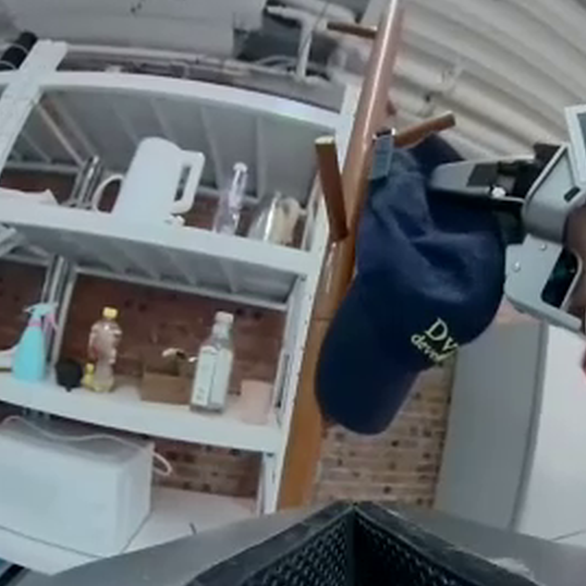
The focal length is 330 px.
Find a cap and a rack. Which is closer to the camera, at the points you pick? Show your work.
Cap: pixel (404, 308), depth ≈ 22.8 cm
Rack: pixel (343, 255), depth ≈ 29.6 cm
Comparison: 22.8 < 29.6
Closer: cap
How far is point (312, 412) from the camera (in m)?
0.28
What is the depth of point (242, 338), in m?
1.31
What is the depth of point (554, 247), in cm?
18.7
